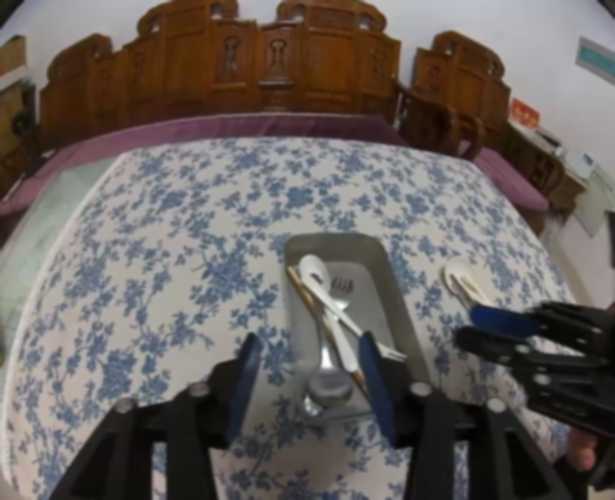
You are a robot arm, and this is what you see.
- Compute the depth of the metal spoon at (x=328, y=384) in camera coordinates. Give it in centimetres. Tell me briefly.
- Estimated at 22.7 cm.
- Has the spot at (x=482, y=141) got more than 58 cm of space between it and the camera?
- yep
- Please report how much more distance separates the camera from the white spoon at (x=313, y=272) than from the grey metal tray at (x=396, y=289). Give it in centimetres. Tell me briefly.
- 4.7 cm more distance.
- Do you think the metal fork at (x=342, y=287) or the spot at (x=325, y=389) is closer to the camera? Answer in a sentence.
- The spot at (x=325, y=389) is closer.
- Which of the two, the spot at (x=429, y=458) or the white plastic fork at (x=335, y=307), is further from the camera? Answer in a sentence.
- The white plastic fork at (x=335, y=307) is further away.
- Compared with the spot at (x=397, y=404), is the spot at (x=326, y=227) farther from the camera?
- yep
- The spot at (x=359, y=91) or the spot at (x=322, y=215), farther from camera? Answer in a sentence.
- The spot at (x=359, y=91) lies farther out.
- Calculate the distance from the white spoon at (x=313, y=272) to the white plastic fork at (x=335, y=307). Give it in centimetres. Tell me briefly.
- About 5.7 cm apart.
